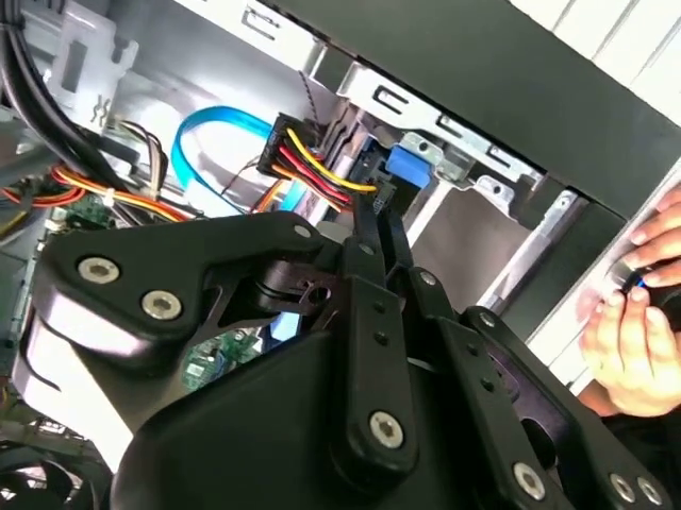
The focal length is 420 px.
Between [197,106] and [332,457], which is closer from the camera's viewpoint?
[332,457]

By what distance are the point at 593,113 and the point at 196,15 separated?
24.4 cm

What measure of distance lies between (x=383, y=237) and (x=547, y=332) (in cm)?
32.7

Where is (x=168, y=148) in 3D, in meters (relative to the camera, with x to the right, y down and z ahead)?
(-0.125, -0.076, 0.306)

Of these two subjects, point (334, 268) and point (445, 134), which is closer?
point (334, 268)

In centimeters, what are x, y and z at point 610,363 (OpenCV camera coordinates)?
(24.8, 10.2, 38.2)

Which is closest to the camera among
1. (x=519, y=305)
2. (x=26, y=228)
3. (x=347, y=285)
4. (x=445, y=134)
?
(x=347, y=285)

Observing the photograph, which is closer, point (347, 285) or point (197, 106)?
point (347, 285)

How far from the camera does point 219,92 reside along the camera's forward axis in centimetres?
29.0

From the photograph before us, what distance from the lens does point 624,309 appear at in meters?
0.366

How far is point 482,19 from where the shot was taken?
12.7 centimetres

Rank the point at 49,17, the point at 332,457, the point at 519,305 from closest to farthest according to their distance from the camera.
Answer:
the point at 332,457
the point at 519,305
the point at 49,17

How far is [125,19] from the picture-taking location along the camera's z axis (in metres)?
0.267

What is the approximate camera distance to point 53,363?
7.2cm

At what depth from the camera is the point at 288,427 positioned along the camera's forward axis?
0.215ft

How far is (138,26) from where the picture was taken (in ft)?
0.883

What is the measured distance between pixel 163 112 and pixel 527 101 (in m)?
0.247

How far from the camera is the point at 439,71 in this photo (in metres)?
0.133

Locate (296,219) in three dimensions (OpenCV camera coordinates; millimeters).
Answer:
(-12, -9, 117)

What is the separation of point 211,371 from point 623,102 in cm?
34.9

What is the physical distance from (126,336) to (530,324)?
0.531 feet

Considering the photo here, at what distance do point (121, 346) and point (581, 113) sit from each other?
15.2 centimetres

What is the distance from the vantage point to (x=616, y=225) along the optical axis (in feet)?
0.527
